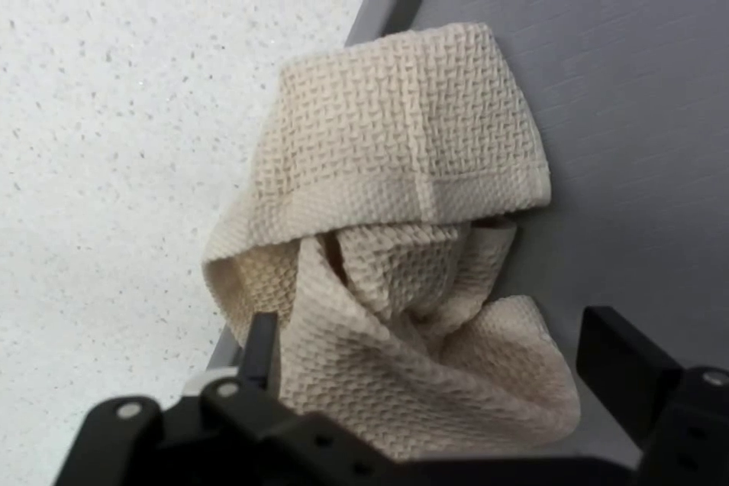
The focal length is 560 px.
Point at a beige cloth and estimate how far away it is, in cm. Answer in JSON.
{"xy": [355, 247], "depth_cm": 19.3}
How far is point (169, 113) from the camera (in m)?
0.26
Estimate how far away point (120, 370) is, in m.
0.34
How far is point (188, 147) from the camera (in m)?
0.27
